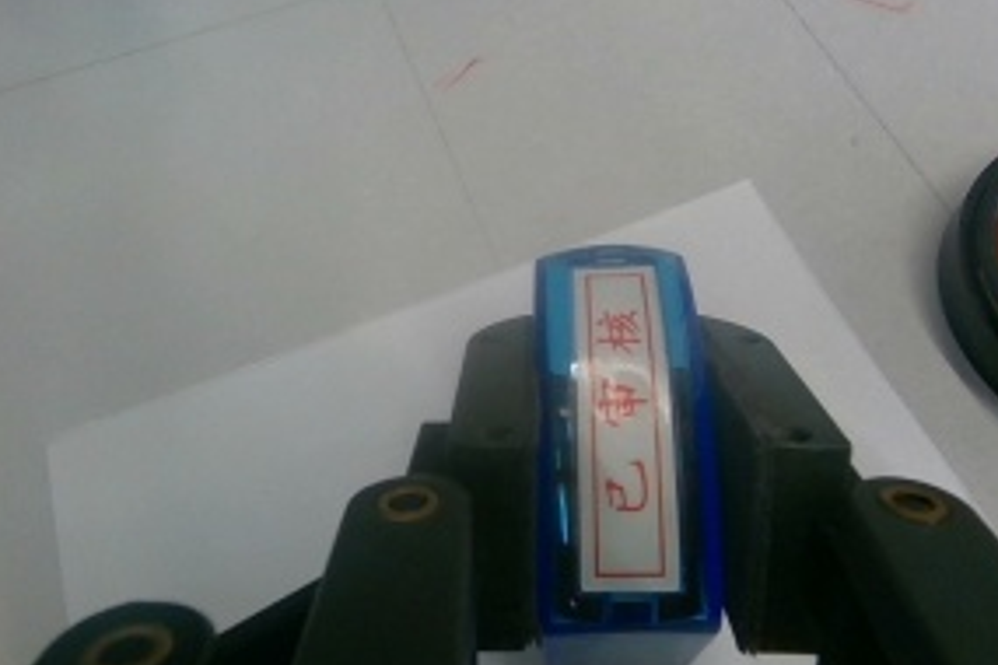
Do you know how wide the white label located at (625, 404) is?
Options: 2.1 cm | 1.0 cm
1.0 cm
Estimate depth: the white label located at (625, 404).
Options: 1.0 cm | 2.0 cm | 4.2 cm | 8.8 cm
8.8 cm
